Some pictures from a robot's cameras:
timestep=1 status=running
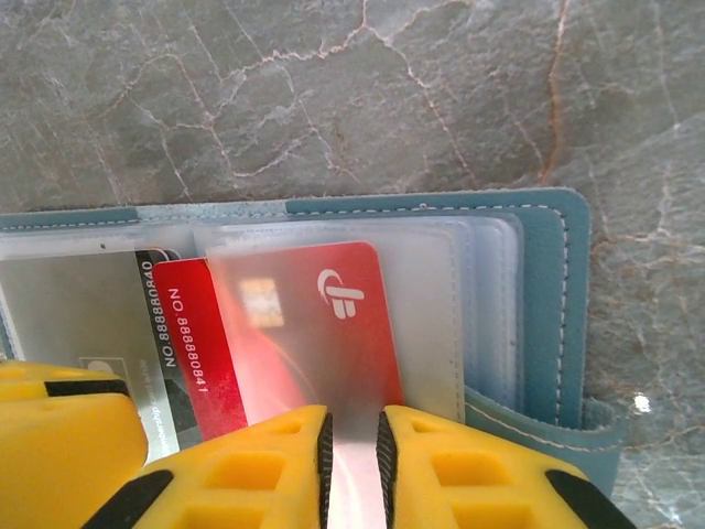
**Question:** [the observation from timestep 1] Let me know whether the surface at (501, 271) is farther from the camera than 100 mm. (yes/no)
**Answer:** No

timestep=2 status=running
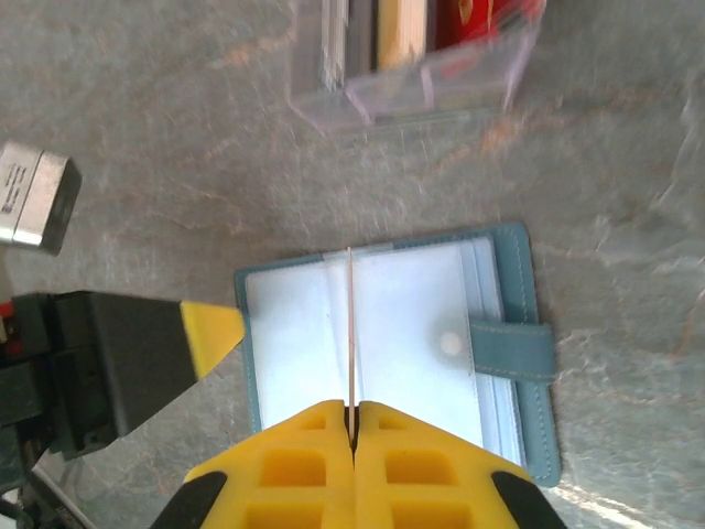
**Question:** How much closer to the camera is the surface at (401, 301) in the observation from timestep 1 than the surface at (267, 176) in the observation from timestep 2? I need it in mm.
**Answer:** 159 mm

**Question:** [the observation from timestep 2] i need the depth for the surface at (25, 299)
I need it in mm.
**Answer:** ~162 mm

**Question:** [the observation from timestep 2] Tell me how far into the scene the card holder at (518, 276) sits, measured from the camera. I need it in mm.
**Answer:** ~169 mm

